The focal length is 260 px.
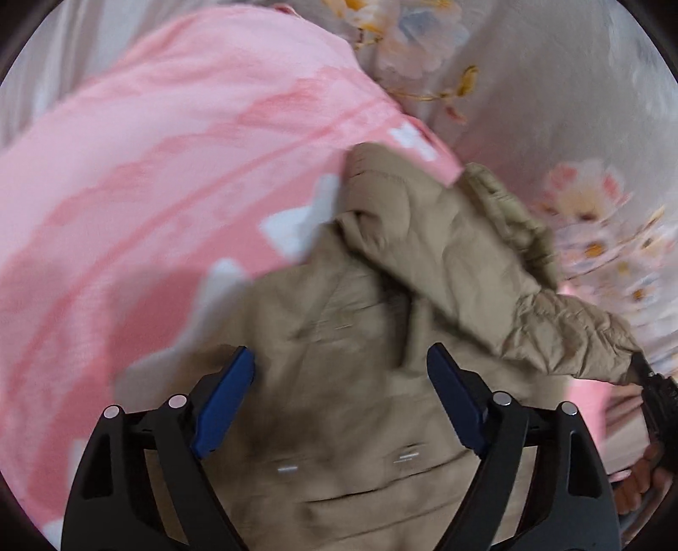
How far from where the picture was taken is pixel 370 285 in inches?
7.12

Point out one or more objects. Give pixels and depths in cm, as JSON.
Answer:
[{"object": "tan quilted jacket", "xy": [351, 424], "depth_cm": 12.9}, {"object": "pink blanket", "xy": [161, 169], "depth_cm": 17.3}]

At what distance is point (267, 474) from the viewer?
0.099 m

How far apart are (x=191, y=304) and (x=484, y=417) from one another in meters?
0.162

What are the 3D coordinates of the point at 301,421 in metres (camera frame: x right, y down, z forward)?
(-0.020, 0.076, 0.120)

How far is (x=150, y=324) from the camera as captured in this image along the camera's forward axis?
0.125m

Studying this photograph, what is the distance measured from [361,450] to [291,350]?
0.071 m

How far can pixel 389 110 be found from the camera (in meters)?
0.391

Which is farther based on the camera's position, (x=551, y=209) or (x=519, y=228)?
(x=551, y=209)

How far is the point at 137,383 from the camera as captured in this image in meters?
0.106

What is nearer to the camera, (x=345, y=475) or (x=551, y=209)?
(x=345, y=475)

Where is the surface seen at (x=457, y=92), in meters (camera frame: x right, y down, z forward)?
(0.214, -0.330, 0.347)

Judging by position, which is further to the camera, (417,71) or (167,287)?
(417,71)

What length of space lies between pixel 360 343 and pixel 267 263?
8.7 centimetres

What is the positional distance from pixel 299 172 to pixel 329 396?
212mm

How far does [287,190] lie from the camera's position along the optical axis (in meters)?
0.231

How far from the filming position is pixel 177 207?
0.552 ft

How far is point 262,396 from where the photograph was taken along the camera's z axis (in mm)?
118
